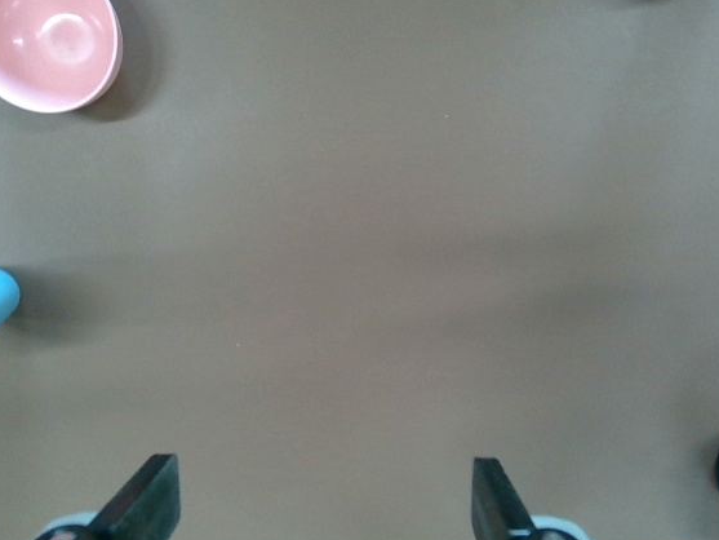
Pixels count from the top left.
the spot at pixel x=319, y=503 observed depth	62cm
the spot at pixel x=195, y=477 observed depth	60cm
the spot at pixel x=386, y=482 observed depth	61cm
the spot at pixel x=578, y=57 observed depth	52cm
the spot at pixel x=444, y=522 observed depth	63cm
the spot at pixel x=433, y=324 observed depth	57cm
